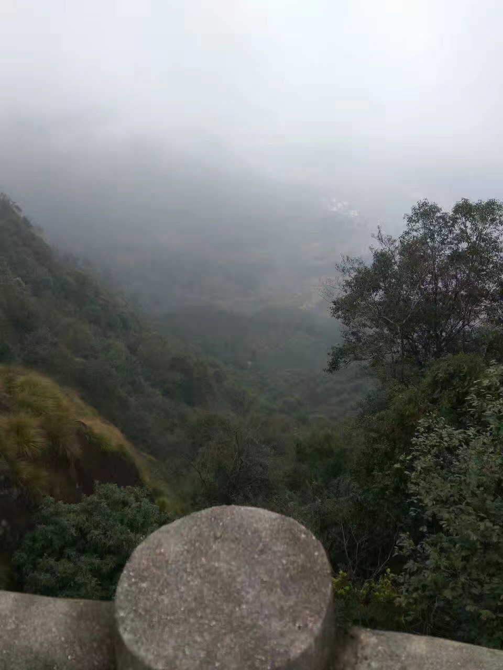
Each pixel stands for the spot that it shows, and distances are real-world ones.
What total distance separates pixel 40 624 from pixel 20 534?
505 centimetres

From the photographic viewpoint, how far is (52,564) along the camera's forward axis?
20.2 ft

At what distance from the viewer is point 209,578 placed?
8.57 ft

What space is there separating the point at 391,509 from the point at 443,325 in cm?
507

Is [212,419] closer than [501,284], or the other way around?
[501,284]

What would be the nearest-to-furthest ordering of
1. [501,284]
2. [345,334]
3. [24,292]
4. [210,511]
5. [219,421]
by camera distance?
[210,511] < [501,284] < [345,334] < [219,421] < [24,292]

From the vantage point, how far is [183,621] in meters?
2.44

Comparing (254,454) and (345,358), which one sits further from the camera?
(254,454)

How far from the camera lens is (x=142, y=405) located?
33.1 metres

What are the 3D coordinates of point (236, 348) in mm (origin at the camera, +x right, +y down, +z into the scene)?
(-2441, 2110, 74562)

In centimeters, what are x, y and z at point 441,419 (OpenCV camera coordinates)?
(218, 97, 543)

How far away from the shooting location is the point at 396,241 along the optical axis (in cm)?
1212

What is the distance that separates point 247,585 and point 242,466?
13256 mm

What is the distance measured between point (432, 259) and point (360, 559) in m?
6.95

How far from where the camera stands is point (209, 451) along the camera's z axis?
1689 centimetres

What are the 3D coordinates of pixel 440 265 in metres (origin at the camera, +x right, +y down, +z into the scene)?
(4.50, -1.66, 11.26)

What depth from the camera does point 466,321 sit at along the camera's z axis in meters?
11.1

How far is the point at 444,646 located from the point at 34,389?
10.2 metres

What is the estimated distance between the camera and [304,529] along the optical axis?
2891 millimetres

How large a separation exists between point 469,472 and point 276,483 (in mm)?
12558

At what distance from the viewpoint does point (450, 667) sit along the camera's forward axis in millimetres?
2352

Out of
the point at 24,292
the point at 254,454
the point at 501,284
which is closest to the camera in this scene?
the point at 501,284
